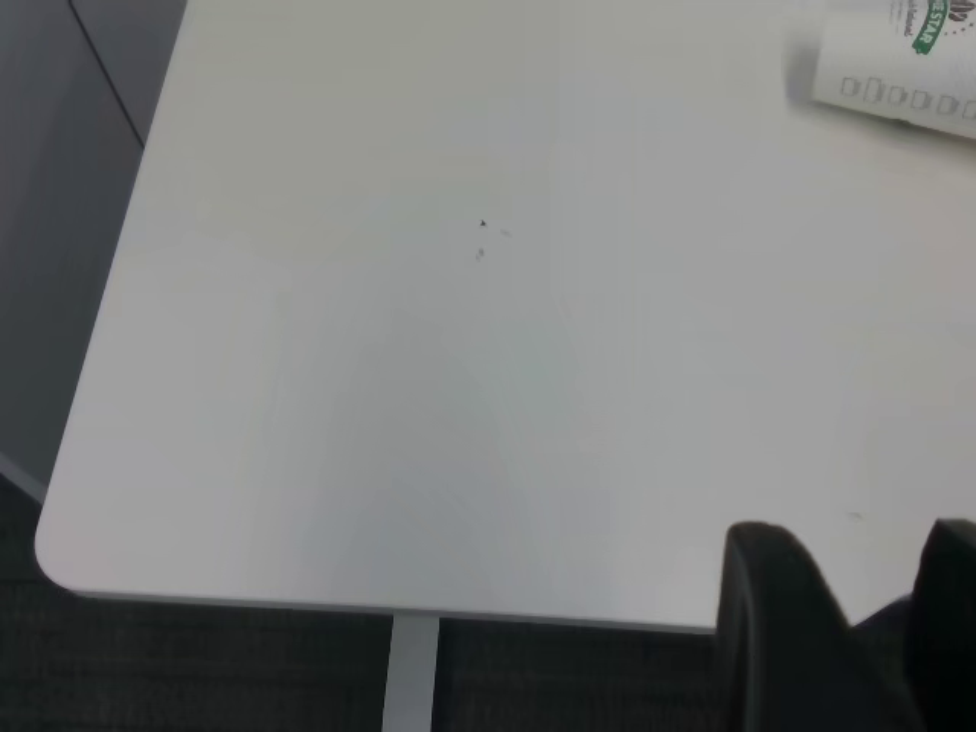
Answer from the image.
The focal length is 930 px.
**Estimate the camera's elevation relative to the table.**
47.7 cm

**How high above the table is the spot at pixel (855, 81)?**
1.8 cm

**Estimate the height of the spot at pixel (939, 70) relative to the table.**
5.6 cm

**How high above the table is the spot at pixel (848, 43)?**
4.5 cm

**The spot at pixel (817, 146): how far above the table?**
0.0 cm

